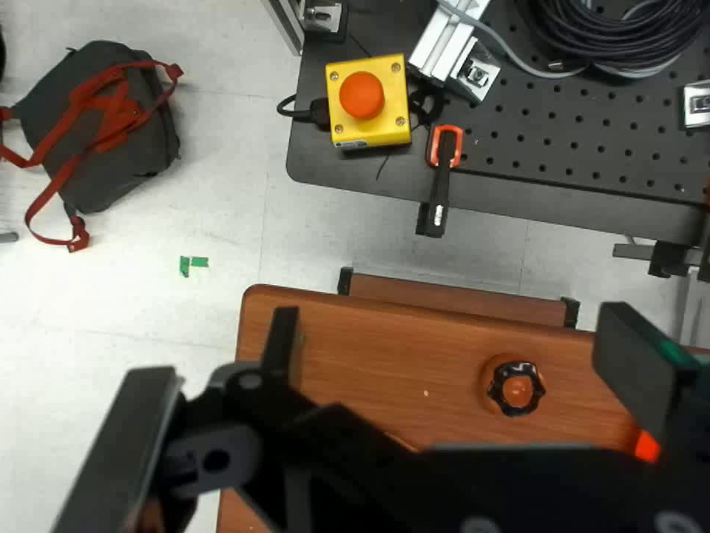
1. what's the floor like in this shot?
It's a pale, light grey tiled floor.
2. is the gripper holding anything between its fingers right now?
No, nothing's gripped.
3. If I'm looking through this camera, how far away is the spot at [378, 24]?
52.2 cm
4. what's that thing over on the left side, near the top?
It's a dark grey backpack with red straps lying on the floor.
